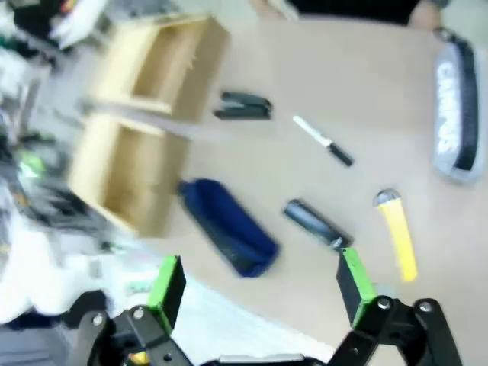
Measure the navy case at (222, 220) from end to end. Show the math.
Real size ~ 21.9 cm
Edges: (185, 181), (267, 268)
Size in pixels = sqrt((267 - 185)**2 + (268 - 181)**2) = 120 px
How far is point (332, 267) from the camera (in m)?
0.43
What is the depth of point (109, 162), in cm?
66.4
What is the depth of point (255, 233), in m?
0.48
